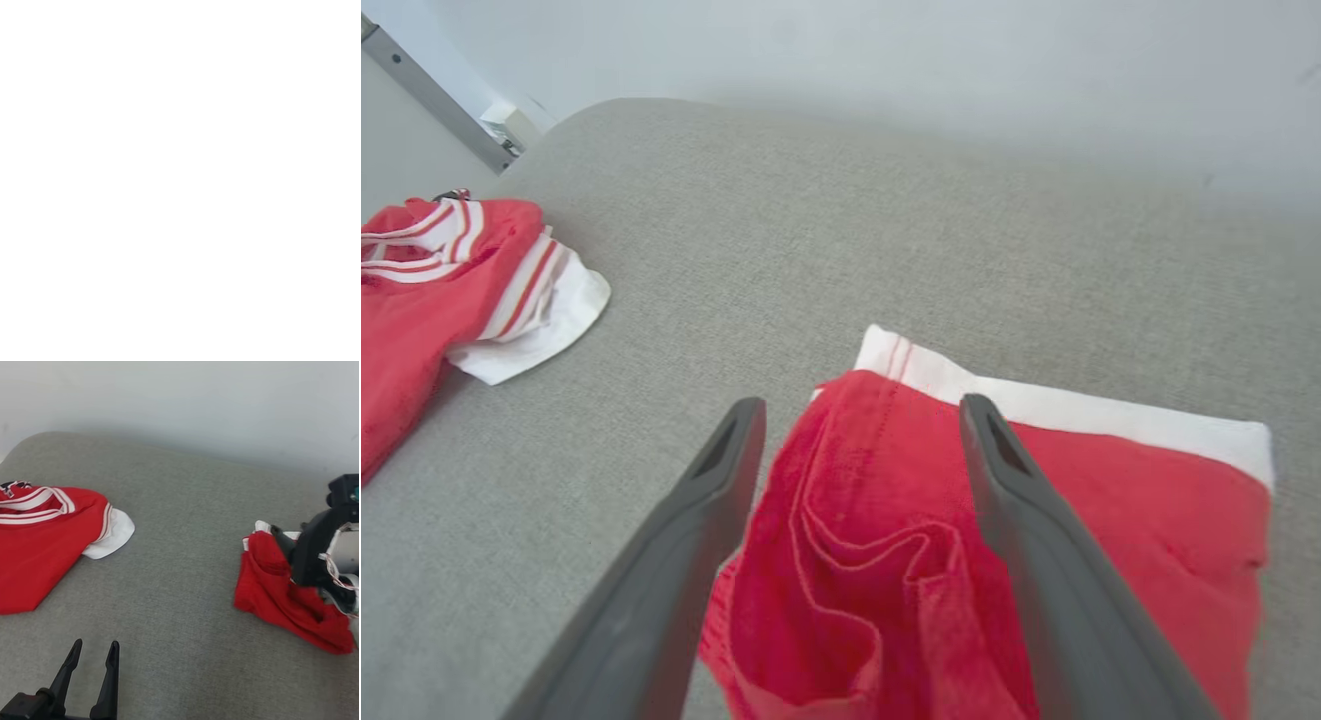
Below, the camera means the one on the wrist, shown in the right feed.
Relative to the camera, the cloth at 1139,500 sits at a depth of 13.7 cm.
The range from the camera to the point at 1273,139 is 31.5 cm.
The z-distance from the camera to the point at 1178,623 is 12.2 cm.
